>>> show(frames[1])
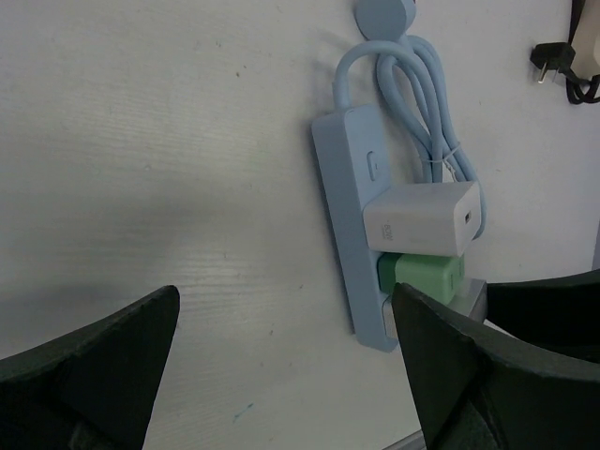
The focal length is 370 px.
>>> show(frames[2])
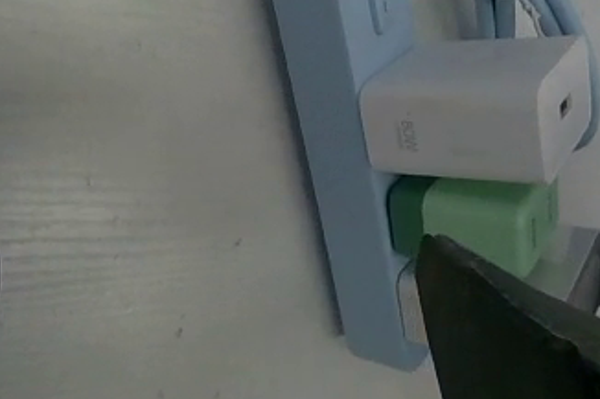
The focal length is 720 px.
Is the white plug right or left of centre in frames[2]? Right
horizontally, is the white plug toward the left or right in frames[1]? Right
